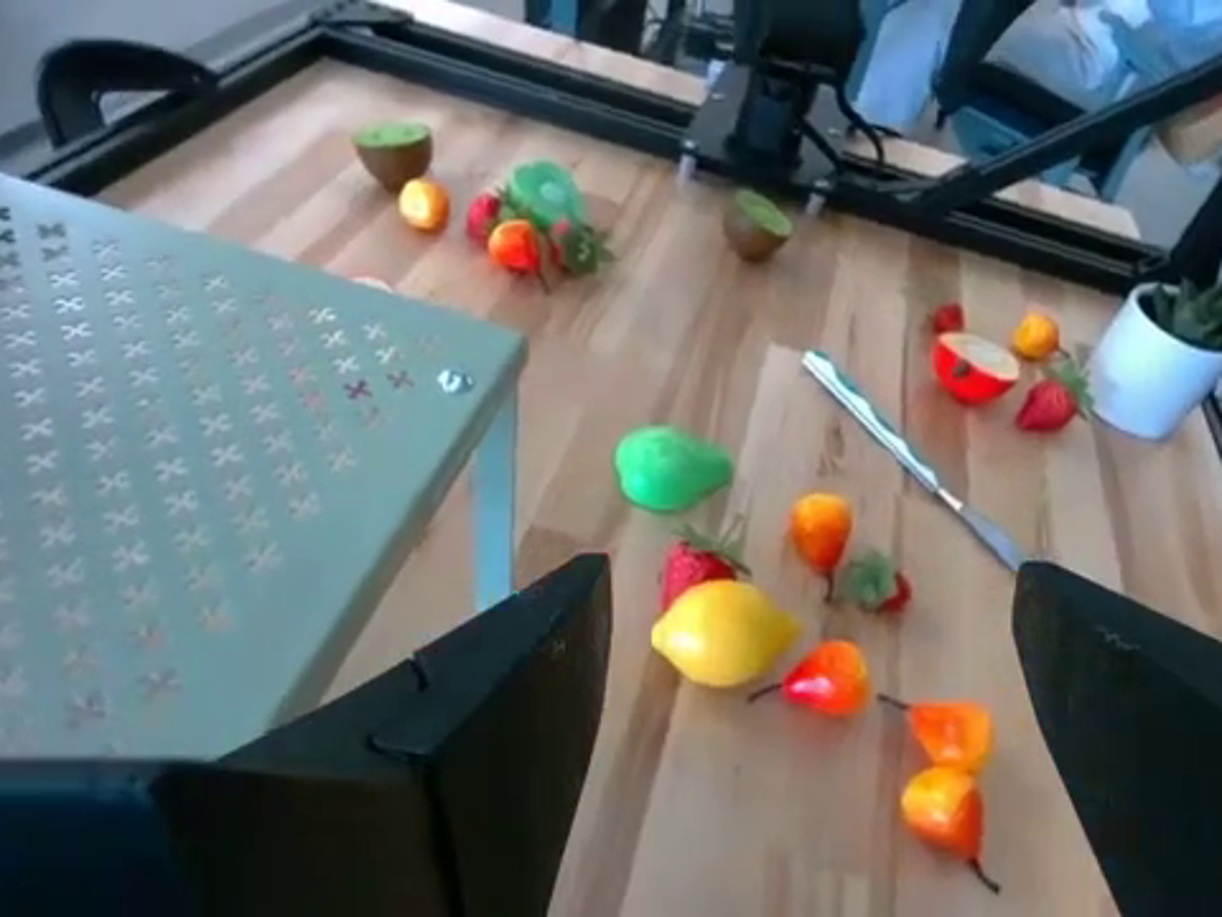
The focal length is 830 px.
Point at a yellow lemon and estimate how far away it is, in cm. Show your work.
Location: (724, 632)
Edges: (685, 594), (762, 671)
Size in pixels = √((762 - 685)² + (671 - 594)²) = 109 px
Actual size ≈ 4.5 cm
Depth = focal length × actual size / size in pixels = 830 × 4.5 / 109 = 34.3 cm
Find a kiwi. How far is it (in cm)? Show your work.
Location: (390, 143)
Edges: (360, 157), (431, 157)
Size in pixels = 431 - 360 = 71 px
Actual size ≈ 4.4 cm
Depth = focal length × actual size / size in pixels = 830 × 4.4 / 71 = 51.4 cm
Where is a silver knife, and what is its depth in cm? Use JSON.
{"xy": [838, 383], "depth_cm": 50.1}
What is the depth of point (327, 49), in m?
0.66
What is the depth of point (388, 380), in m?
0.22
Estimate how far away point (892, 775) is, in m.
0.34
